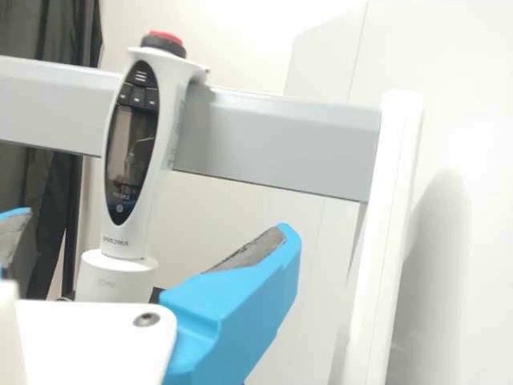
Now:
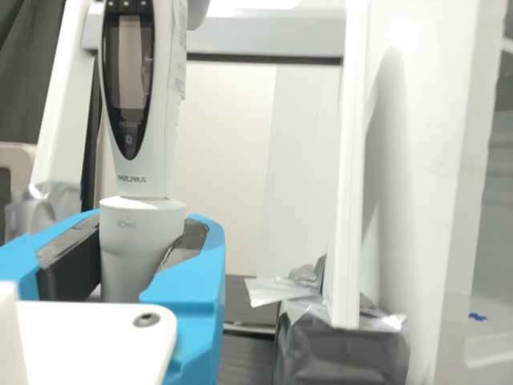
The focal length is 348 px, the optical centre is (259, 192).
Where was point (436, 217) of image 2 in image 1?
out of view
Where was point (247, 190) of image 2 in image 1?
[250, 194]
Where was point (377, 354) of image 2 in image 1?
out of view
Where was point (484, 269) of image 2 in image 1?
out of view
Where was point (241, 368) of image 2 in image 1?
out of view
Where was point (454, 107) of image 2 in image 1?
out of view
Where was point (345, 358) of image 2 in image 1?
out of view
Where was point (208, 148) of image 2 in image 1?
hidden
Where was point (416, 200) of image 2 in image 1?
out of view
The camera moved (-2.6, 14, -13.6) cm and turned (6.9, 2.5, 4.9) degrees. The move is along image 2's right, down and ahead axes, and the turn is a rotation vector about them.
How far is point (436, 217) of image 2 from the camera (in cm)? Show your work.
Match in image 1: out of view, so can't triangulate
Estimated depth ≈ 29.1 cm
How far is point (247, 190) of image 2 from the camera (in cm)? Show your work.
Match in image 1: (250, 194)
Lens distortion: small
With the camera's turn undone = (250, 194) rotated by (-6.9, -2.5, -4.9) degrees = (237, 238)
Shift in y = 238 − 190 = 48 px
Pixels from centre = 238 − 192 = 46 px
Depth = (focal length × move down − pixels from centre × move ahead) / shift = (348 × 14 − 46 × (-13.6)) / 48 = (4872 − (-625.6)) / 48 = 5497.6 / 48 = 114.5 cm
